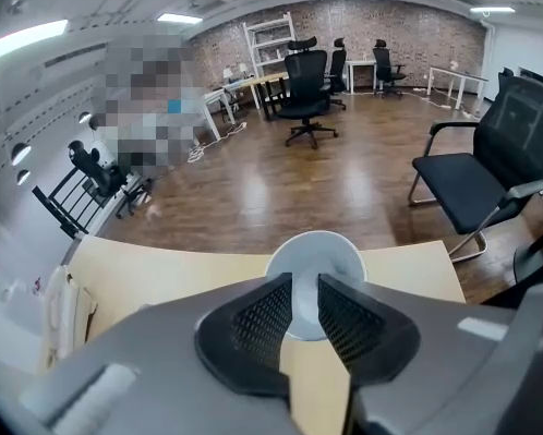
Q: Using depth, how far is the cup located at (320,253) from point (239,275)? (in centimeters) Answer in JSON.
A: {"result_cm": 13.2}
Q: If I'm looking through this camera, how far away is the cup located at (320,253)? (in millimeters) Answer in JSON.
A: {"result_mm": 130}
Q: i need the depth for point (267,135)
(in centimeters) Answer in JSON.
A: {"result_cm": 228.0}
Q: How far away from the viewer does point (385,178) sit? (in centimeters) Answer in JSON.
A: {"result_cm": 116.5}
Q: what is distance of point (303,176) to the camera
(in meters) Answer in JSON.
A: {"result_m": 1.470}
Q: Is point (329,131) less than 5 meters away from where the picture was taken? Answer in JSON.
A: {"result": true}
